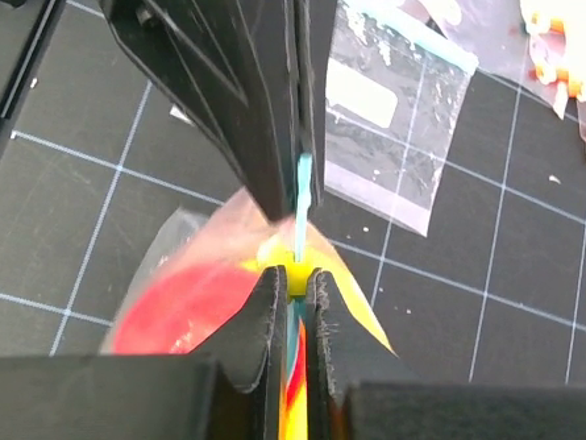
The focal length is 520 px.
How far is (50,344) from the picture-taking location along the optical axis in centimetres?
33.9

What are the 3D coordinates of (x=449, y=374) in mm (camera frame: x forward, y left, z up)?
(432, -133, -131)

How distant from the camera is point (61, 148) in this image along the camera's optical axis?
1.173 feet

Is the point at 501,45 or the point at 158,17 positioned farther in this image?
the point at 501,45

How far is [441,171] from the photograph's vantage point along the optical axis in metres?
0.458

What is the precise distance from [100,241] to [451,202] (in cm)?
29.3

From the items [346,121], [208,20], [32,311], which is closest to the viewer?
[208,20]

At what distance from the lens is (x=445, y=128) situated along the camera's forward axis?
466mm

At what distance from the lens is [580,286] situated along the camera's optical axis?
49.4cm

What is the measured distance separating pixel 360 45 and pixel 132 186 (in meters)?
0.229

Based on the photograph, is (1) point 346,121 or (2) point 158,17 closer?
(2) point 158,17

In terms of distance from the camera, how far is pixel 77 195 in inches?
14.05

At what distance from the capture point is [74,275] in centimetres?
34.9

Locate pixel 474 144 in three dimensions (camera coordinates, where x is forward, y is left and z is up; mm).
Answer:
(475, -169, 71)

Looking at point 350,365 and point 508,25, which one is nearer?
point 350,365

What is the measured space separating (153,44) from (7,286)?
0.813ft

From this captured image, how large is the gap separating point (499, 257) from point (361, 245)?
0.142 metres

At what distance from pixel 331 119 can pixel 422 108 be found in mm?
92

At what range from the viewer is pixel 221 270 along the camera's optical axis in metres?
0.189

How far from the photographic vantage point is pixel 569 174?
1.675 ft

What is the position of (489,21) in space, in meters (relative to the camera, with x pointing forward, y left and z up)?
(0.498, -0.192, 0.194)

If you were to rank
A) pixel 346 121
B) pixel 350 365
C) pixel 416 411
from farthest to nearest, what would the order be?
1. pixel 346 121
2. pixel 350 365
3. pixel 416 411

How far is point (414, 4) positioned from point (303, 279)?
1.323ft
